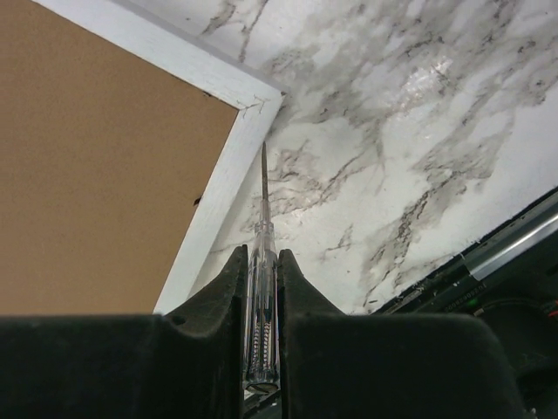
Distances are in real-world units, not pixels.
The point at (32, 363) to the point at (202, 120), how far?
182 millimetres
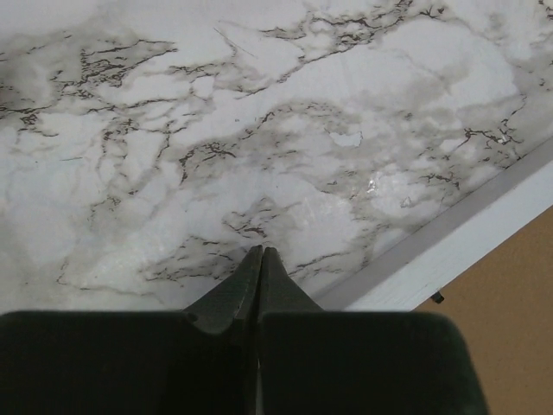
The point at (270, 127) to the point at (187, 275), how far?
76 millimetres
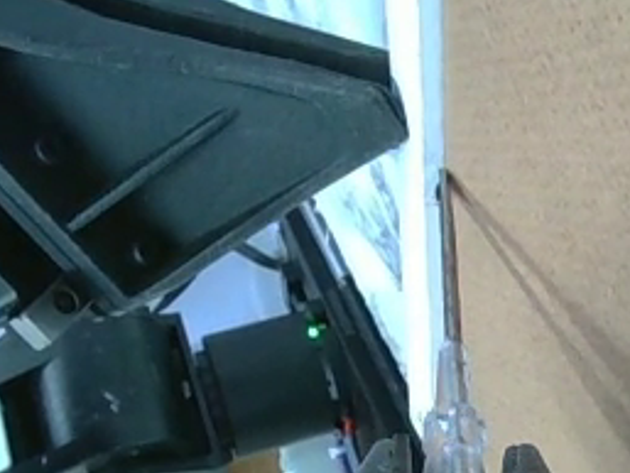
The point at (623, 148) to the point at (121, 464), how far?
345 millimetres
